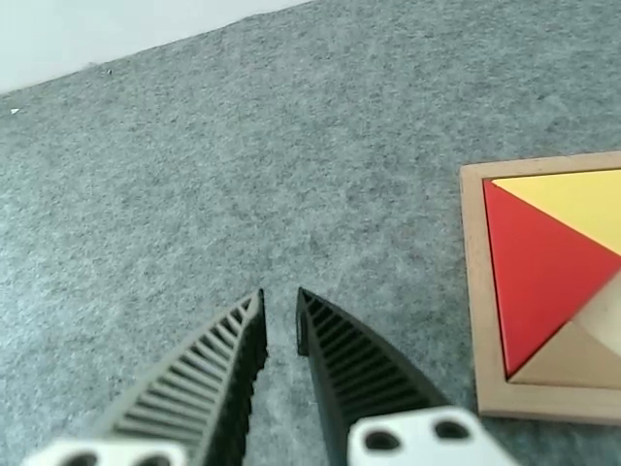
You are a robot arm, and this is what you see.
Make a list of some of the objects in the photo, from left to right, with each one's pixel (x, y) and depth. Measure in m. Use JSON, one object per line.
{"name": "wooden tangram puzzle", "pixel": [542, 237], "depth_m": 0.193}
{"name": "red triangle block", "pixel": [545, 271], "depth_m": 0.184}
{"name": "yellow triangle block", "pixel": [571, 357], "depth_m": 0.168}
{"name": "yellow triangle block", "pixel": [586, 202], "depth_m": 0.197}

